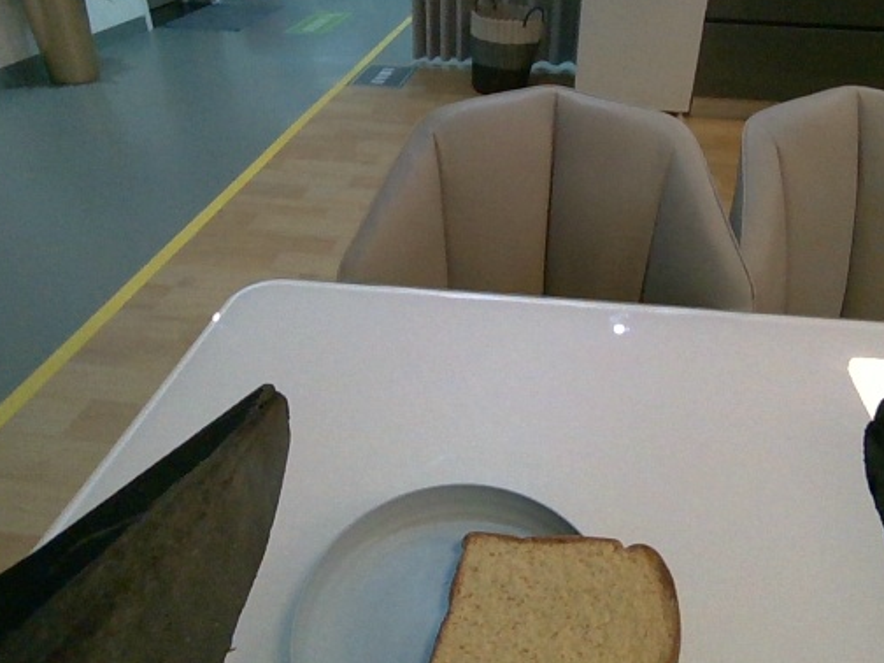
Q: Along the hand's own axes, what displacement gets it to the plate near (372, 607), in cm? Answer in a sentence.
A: Seen from the gripper's frame, the fingertips reach the plate near (372, 607) by moving 9.5 centimetres to the left, 33.6 centimetres down and 19.6 centimetres forward.
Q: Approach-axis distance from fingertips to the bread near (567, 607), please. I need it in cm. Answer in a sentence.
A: Projected onto the approach axis, the distance from the fingertips to the bread near (567, 607) comes to 17.8 centimetres.
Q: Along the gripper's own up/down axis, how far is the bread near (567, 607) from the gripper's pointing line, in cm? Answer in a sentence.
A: In the wrist camera image, the vertical offset of the bread near (567, 607) from the gripper's pointing line is 31.0 centimetres down.
